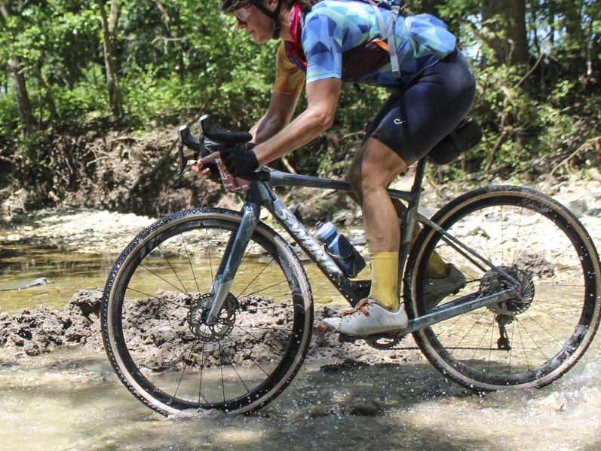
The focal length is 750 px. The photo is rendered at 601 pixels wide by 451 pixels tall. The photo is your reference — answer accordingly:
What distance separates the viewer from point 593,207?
992 centimetres

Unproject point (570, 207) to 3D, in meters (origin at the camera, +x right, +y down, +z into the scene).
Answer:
(3.50, -0.24, 10.16)

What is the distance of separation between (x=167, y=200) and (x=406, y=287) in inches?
528

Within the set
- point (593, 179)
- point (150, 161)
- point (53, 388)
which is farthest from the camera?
point (150, 161)

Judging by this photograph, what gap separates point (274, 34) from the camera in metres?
3.66

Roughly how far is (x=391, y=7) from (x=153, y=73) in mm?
17589

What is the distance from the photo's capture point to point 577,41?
12930mm

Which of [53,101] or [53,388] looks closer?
[53,388]

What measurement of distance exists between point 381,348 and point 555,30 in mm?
11054

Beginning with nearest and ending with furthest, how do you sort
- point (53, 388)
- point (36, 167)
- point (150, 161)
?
point (53, 388) → point (150, 161) → point (36, 167)

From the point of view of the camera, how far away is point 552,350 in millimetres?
4276

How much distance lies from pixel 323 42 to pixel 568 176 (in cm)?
942

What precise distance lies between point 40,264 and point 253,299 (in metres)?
5.24

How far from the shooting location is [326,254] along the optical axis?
3745mm

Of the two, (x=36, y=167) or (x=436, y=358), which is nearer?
(x=436, y=358)

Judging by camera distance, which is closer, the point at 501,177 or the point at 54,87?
the point at 501,177

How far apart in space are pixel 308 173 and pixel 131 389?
12.1 metres

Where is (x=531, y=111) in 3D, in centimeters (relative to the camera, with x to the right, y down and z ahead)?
(383, -192, 1286)

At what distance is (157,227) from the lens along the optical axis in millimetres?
3553

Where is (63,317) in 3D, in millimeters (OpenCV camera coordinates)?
(-1716, 667, 5335)

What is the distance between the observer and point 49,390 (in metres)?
3.94

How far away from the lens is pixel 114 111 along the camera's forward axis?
64.7 feet

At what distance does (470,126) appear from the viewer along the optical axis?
3829 millimetres
